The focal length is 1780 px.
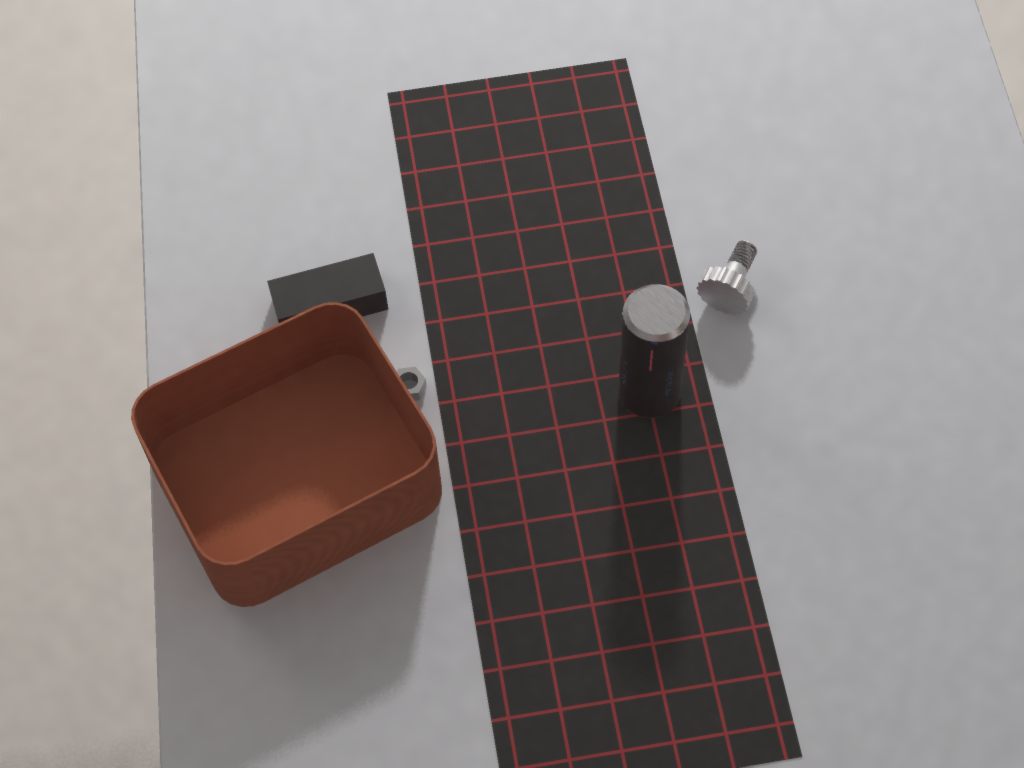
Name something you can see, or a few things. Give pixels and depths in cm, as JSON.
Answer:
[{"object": "bolt", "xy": [729, 282], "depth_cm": 151.1}, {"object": "can", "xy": [653, 350], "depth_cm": 139.9}]

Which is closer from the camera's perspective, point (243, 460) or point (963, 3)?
point (243, 460)

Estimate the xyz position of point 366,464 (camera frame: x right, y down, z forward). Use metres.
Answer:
(-0.121, 0.067, 1.484)

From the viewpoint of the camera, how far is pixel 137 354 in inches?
91.42

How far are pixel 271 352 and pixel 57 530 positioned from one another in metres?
0.83

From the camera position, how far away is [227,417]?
1.51 metres

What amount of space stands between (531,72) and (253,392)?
1.381 ft

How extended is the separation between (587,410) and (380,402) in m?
0.18

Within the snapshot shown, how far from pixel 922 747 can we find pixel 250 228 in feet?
2.41

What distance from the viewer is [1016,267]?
1567 mm

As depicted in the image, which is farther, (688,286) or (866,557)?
(688,286)

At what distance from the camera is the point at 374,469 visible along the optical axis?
4.861 ft

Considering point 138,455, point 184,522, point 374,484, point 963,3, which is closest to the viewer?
point 184,522

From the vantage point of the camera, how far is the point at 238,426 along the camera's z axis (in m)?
1.50

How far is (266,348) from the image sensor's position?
1.47m

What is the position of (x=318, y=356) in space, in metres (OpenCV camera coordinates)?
(-0.166, -0.024, 1.527)

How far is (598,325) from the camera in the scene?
1548mm

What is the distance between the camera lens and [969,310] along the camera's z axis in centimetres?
154.7
